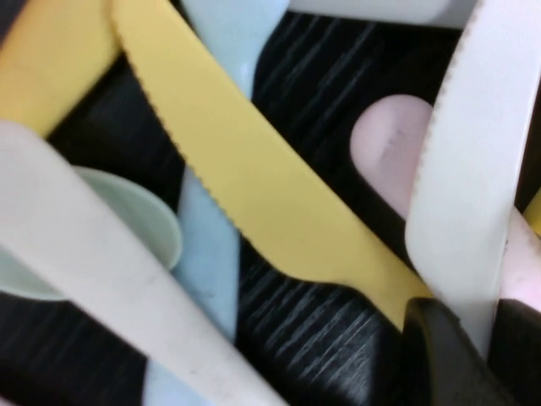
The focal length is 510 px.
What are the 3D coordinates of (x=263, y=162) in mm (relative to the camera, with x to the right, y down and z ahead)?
(-1, -10, 113)

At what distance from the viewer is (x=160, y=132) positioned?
0.12m

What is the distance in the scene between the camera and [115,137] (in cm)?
12.0

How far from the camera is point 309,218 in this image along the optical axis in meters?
0.12

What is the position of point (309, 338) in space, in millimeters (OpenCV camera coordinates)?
(11, 34, 135)

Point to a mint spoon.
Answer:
(144,238)

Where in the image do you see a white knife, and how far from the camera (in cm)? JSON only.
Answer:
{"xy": [473, 169], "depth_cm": 10.2}

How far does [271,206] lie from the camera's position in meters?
0.12

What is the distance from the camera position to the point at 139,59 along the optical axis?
0.11 m

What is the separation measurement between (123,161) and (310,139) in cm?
4.4

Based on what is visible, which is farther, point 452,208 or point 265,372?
point 265,372

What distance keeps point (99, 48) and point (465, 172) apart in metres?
0.08

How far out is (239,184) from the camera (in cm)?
11.5

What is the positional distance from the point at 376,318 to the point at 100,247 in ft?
0.23

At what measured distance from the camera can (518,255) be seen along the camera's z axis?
0.370ft

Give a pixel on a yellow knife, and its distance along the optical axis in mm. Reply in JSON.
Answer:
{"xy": [254, 187], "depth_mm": 115}

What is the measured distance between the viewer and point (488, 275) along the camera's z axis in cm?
10.8

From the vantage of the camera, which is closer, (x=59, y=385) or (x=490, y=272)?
(x=490, y=272)

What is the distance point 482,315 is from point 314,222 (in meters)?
0.04
